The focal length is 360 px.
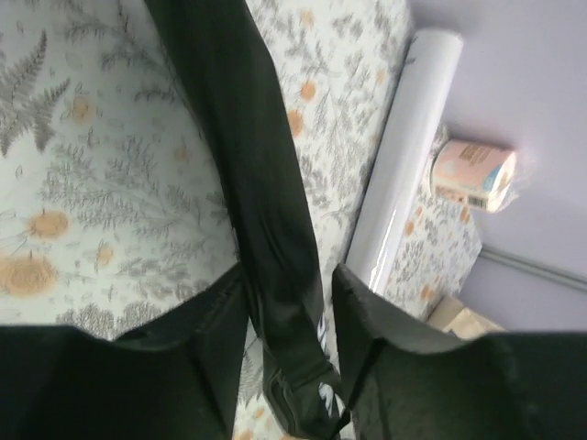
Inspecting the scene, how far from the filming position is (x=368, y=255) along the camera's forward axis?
47.7 cm

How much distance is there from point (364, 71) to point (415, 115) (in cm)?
8.5

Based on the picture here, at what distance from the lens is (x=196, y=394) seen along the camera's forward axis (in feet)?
0.222

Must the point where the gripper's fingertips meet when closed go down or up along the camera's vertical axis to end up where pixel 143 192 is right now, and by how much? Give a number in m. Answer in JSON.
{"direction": "up", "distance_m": 0.044}

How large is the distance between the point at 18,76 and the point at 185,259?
0.598 feet

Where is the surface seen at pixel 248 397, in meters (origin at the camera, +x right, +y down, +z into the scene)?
(-0.060, 0.222, 0.454)

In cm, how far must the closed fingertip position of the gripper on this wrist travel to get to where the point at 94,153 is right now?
18.7

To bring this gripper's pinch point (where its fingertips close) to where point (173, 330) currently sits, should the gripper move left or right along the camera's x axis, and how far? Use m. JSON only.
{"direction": "left", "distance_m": 0.024}

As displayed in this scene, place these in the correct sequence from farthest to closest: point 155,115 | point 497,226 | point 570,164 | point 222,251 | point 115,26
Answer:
point 497,226 > point 570,164 > point 222,251 > point 155,115 > point 115,26

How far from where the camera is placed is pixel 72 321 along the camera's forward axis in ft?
0.902

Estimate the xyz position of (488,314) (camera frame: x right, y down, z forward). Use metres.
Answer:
(0.537, 0.254, 0.985)

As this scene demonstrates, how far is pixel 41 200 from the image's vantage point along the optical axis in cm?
23.7

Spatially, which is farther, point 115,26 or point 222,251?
point 222,251

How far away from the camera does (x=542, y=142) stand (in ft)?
1.809

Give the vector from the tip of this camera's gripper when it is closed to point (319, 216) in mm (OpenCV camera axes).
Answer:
(33, -28, 301)

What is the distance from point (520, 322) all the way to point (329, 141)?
32.94 inches

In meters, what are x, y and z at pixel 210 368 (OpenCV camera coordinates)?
(-0.019, 0.032, 0.079)

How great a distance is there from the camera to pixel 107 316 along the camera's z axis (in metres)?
0.293

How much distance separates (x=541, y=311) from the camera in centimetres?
92.0

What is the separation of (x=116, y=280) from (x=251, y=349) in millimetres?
202

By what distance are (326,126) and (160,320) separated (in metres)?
0.360

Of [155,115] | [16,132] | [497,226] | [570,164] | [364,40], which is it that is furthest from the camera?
[497,226]

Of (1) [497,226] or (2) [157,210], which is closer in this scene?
(2) [157,210]

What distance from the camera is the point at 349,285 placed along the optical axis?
11.3 cm

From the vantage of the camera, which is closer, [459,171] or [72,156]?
[72,156]

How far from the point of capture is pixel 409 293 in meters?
0.734

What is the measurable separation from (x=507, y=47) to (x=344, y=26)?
0.719ft
